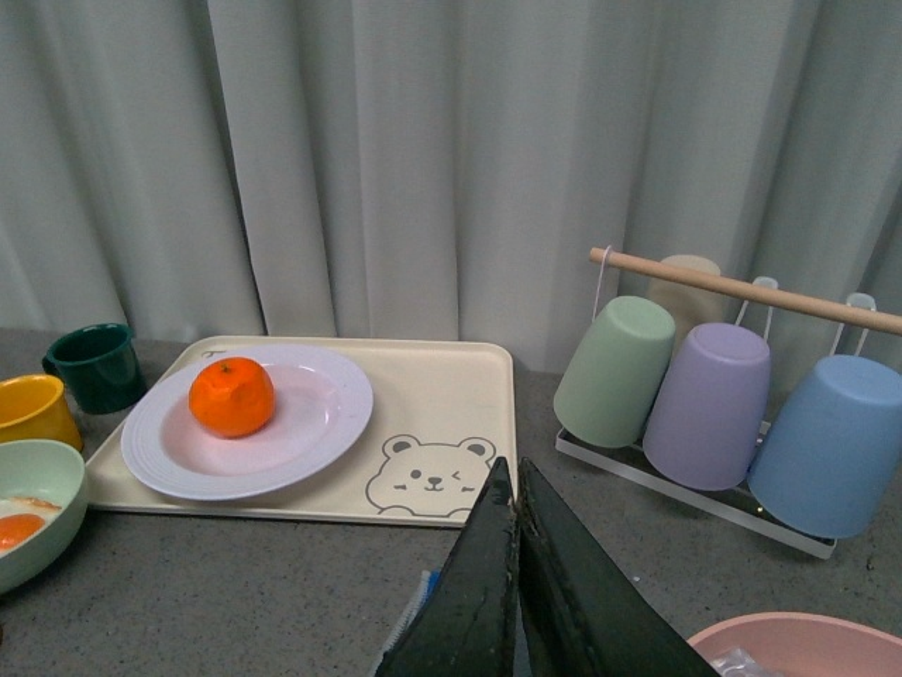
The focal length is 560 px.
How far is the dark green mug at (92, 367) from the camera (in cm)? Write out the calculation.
Real span ≈ 9.2 cm
Endpoints: (82, 327), (104, 412)
Apparent span = √((104 - 82)² + (412 - 327)²) = 88 px
Distance from the camera = focal length × real span / apparent span = 560 × 9.2 / 88 = 58.5 cm
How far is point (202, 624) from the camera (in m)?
0.371
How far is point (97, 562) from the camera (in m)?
0.414
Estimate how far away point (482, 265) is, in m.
0.602
